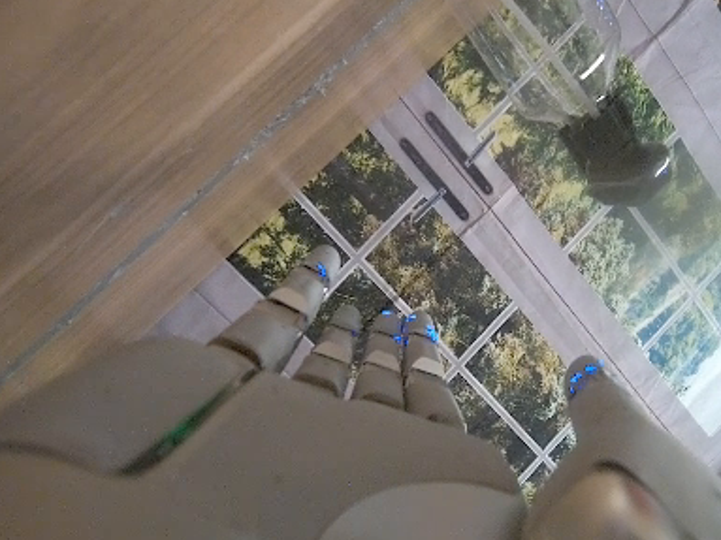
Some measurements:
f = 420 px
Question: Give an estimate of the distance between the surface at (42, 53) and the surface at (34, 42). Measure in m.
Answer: 0.004 meters

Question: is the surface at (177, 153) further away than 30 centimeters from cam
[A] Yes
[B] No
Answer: B

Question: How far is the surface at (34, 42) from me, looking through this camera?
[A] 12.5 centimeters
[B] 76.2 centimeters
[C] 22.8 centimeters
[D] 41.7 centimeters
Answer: A

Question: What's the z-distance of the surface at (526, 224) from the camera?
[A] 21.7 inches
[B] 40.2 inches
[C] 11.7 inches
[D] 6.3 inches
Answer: A

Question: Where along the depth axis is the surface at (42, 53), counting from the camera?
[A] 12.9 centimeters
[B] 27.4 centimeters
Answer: A

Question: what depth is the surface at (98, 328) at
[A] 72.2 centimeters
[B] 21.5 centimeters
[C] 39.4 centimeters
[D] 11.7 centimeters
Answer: C

